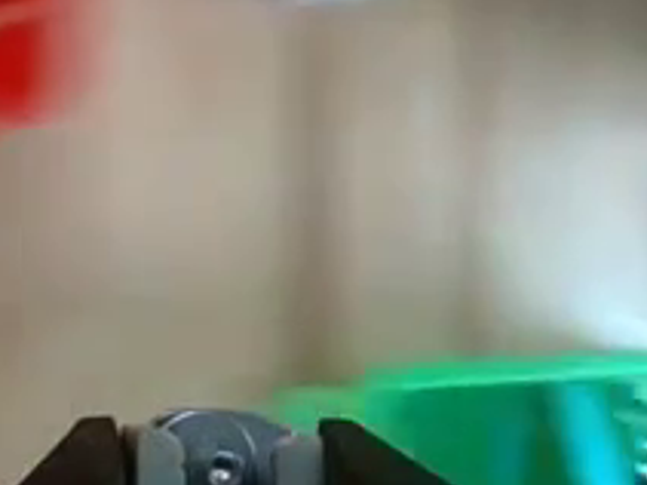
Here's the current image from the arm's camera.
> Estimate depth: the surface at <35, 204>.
About 19.6 cm from the camera.
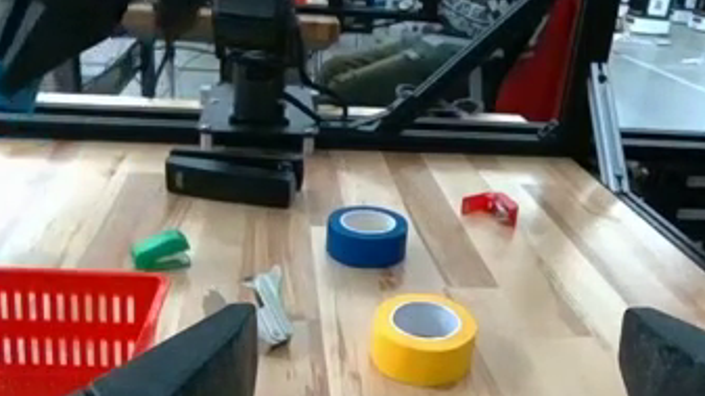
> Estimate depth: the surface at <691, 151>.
About 79.3 cm from the camera.
